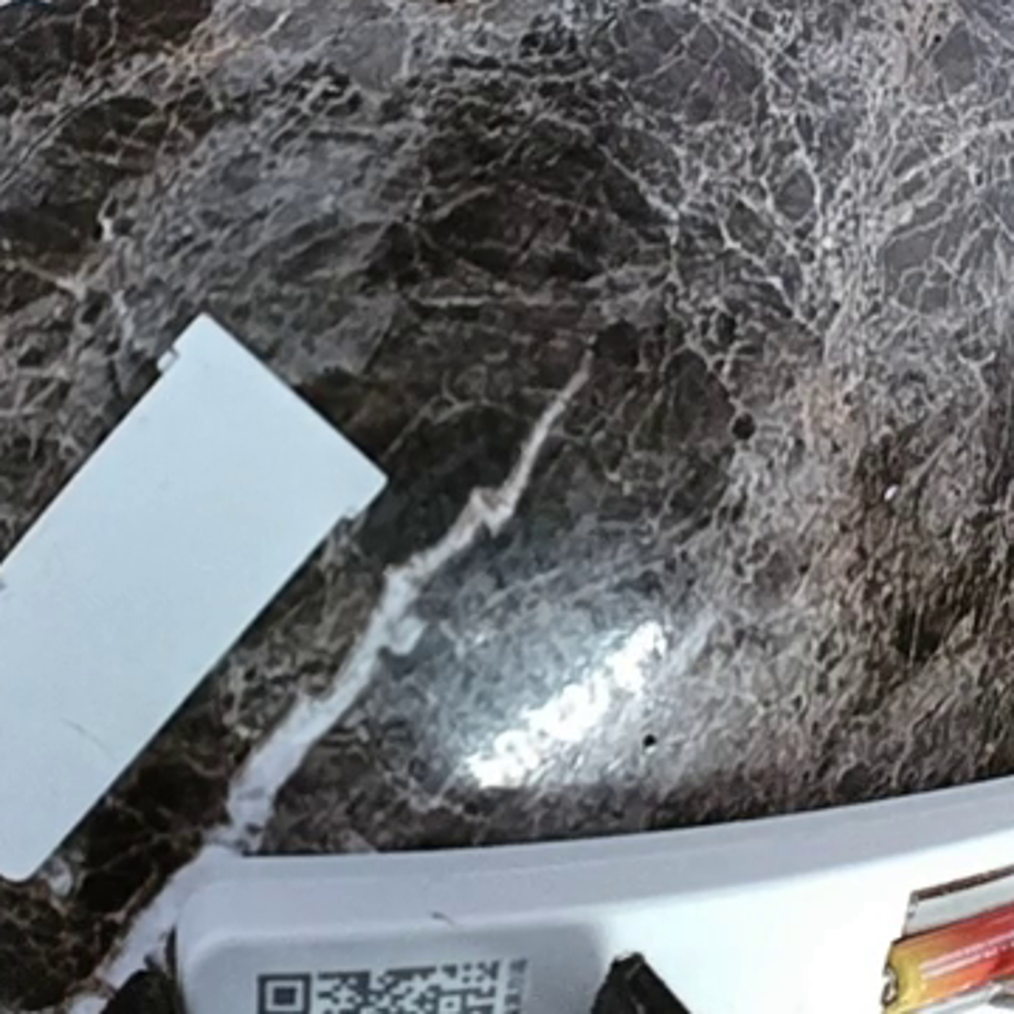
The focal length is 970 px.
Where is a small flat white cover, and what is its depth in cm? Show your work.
Location: (116, 595)
Endpoints: (24, 538), (193, 691)
Size in pixels = sqrt((193 - 24)^2 + (691 - 538)^2) = 228 px
True size: about 2.4 cm
Depth = focal length * true size / size in pixels = 970 * 2.4 / 228 = 10.2 cm
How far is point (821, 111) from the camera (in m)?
0.117
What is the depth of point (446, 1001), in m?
0.090
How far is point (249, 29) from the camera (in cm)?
10.0
